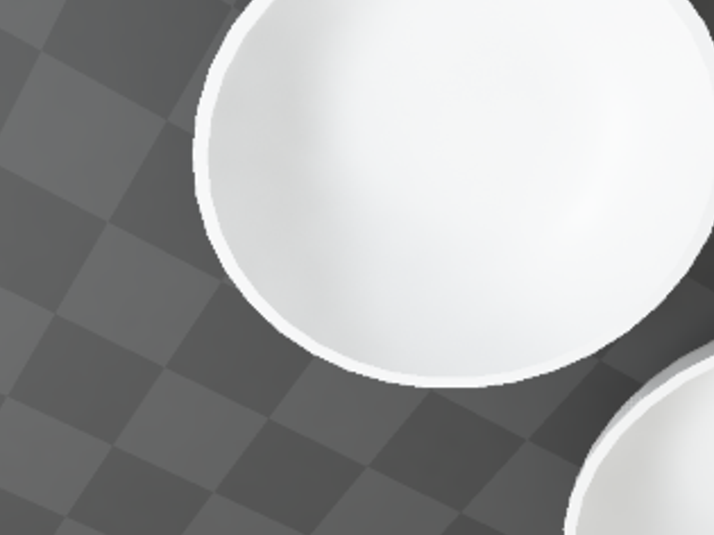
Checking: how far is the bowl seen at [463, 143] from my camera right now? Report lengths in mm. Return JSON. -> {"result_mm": 258}
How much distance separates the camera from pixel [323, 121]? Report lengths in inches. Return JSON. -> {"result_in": 10.1}
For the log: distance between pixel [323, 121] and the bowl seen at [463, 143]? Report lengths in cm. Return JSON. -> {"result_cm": 3.3}
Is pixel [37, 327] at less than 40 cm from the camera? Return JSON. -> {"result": true}
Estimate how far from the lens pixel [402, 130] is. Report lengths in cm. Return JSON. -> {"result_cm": 25.7}
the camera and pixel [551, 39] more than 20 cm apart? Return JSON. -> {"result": true}
